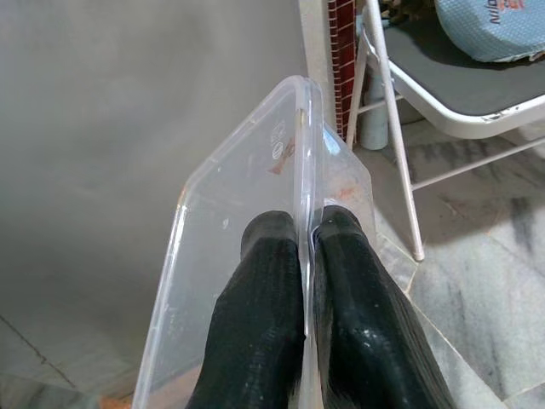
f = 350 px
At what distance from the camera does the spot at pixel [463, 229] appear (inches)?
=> Looks like 33.7 inches.
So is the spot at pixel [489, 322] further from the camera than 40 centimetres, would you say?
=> Yes.
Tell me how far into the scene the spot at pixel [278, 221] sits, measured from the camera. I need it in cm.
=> Roughly 8.7 centimetres.
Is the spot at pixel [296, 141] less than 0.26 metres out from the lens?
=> Yes.
